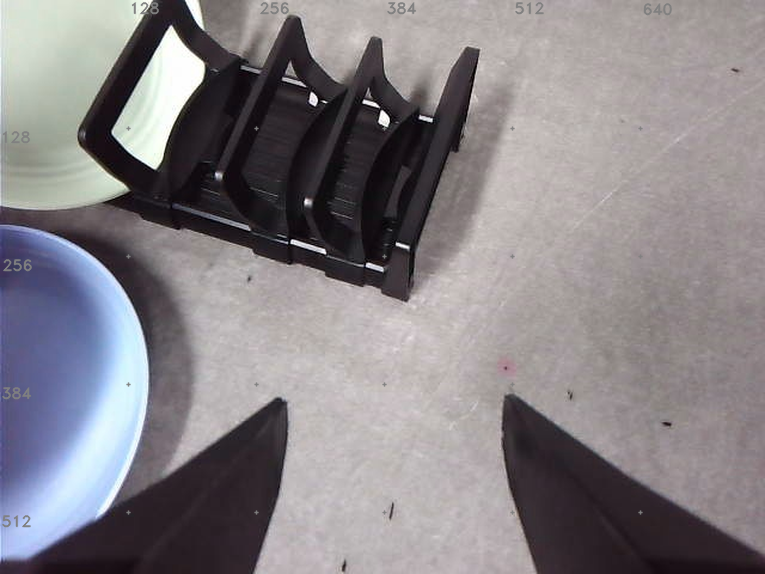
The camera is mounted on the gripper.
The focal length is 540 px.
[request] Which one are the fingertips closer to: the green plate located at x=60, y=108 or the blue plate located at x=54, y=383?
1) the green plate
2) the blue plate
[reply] 2) the blue plate
